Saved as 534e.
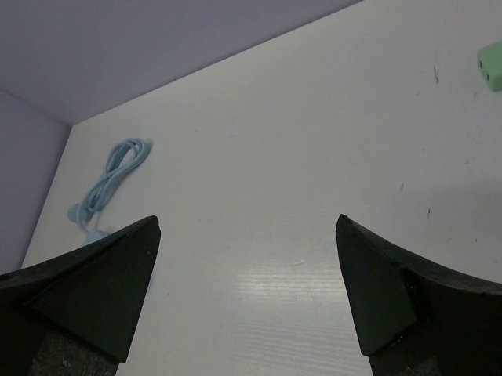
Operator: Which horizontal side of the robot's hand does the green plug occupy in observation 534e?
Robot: right
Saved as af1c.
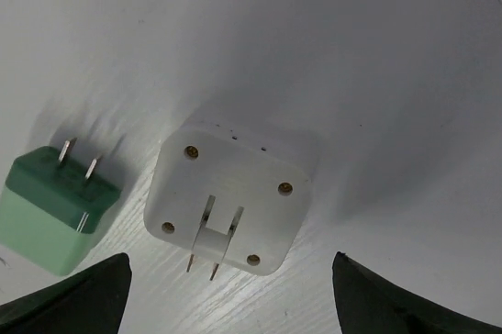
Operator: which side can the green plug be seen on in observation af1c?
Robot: left
